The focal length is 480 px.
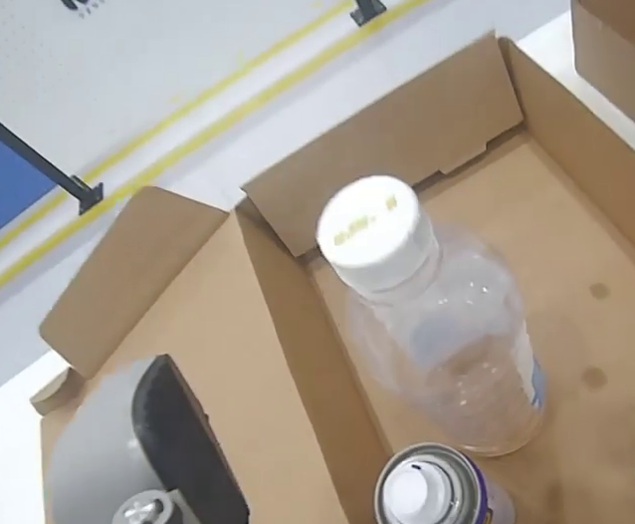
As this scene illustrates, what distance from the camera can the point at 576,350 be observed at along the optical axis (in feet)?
0.832

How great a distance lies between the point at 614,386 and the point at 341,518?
165 mm

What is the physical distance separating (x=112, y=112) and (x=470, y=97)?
7.356 feet

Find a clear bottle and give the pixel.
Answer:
[441,334]

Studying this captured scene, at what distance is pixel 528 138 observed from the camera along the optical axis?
35.6cm

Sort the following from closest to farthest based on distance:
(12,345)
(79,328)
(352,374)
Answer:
(352,374)
(79,328)
(12,345)

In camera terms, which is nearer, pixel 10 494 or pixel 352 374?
pixel 352 374

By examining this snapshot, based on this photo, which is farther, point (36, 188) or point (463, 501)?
point (36, 188)

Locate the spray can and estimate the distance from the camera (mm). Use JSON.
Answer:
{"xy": [436, 507], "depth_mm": 151}

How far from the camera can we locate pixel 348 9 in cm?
229.6

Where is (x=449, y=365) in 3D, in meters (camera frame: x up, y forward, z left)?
(-0.033, 0.149, -0.042)

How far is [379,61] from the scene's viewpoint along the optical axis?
202.5cm

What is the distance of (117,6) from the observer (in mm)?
2078

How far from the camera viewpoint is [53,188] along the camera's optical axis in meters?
2.470

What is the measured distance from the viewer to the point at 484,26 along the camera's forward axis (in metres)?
1.826

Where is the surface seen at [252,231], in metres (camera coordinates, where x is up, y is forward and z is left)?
(0.020, 0.365, 0.045)

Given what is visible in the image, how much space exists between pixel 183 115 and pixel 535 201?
2.310 meters

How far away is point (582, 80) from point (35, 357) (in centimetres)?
220.5

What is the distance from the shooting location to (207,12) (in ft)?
7.093
